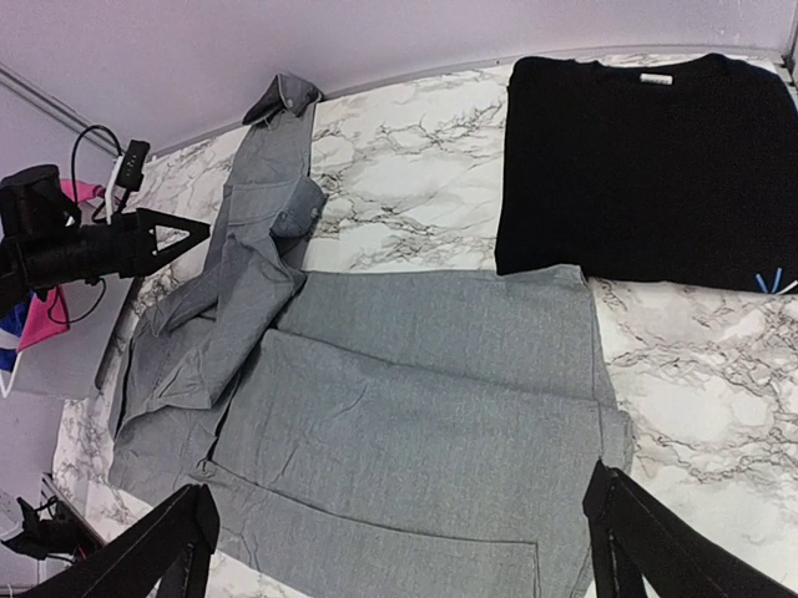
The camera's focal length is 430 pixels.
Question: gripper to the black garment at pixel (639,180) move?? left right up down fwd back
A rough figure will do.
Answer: 204 millimeters to the right, then 41 millimeters up, then 249 millimeters forward

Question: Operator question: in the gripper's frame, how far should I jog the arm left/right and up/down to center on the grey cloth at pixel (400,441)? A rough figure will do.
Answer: 10 millimeters to the right, then 175 millimeters down

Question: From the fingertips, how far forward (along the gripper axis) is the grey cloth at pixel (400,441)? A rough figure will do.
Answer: Approximately 198 millimeters

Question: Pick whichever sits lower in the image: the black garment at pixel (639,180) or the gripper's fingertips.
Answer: The gripper's fingertips

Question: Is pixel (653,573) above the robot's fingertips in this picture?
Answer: No

